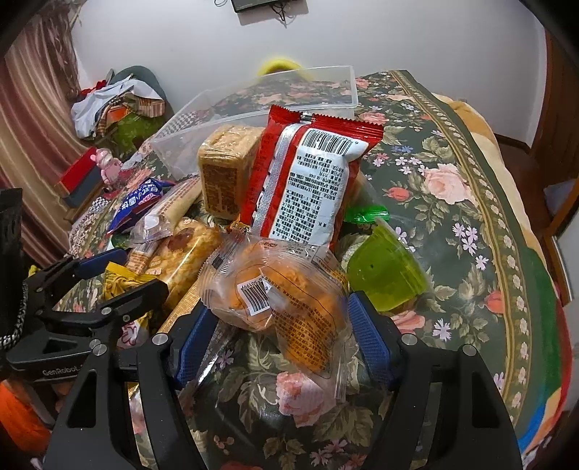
Of the brown biscuit block near (224, 174) and the green jelly cup near (387, 275), the one sitting further away is the brown biscuit block.
The estimated depth of the red bag near (308, 174) from the camera is 0.129 m.
Comparing pixel (375, 85) and pixel (409, 281), the more distant object is pixel (375, 85).
In the comparison between pixel (203, 225) and pixel (390, 252), the closer to the camera is pixel (390, 252).
In the real scene, the green jelly cup near (387, 275) and the brown biscuit block near (224, 174) are separated by 0.131 m, point to point.
The estimated depth of pixel (403, 338) from the camera is 0.070 m.
